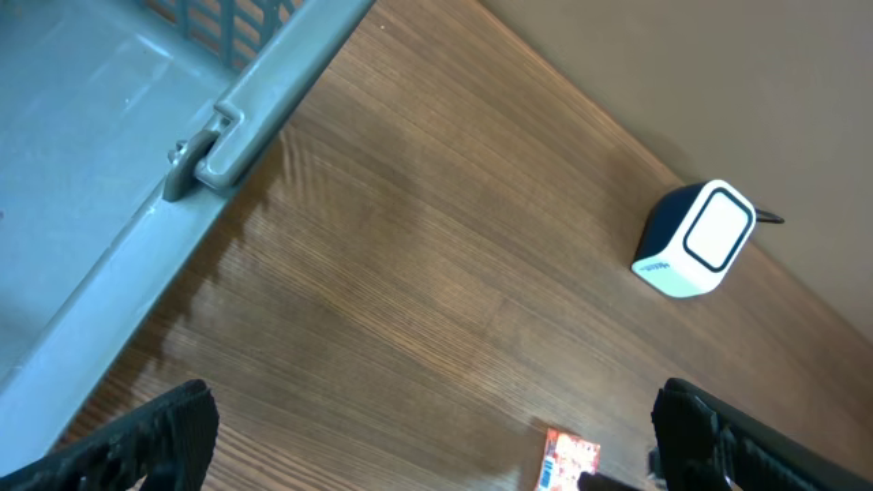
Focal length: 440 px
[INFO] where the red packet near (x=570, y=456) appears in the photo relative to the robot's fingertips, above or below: below
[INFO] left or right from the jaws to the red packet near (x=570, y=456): right
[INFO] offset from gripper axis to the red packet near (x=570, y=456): right 14.0 cm and down 33.2 cm
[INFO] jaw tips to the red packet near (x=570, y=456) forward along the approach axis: 25.1 cm
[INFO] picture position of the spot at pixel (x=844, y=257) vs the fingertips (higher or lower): higher
